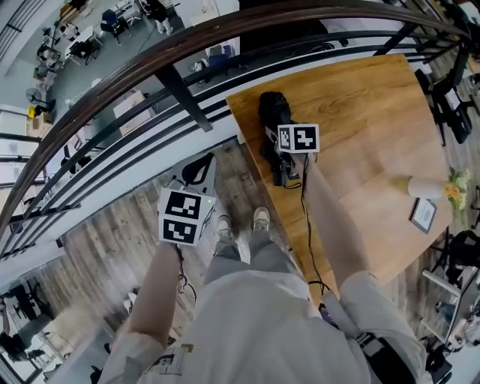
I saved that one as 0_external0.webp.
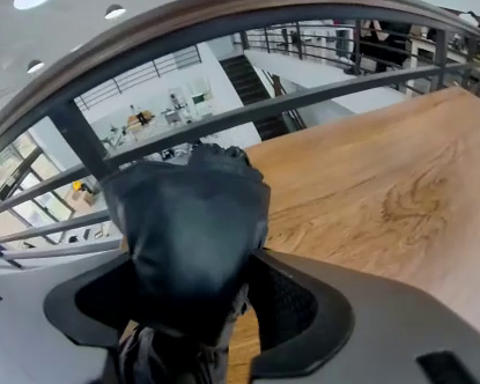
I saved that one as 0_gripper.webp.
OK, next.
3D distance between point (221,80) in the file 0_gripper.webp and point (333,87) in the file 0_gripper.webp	352 centimetres
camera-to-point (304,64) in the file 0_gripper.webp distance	283 centimetres
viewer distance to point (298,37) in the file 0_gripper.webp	262 centimetres
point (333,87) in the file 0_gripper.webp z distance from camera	38 centimetres
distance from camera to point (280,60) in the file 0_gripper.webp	339 centimetres
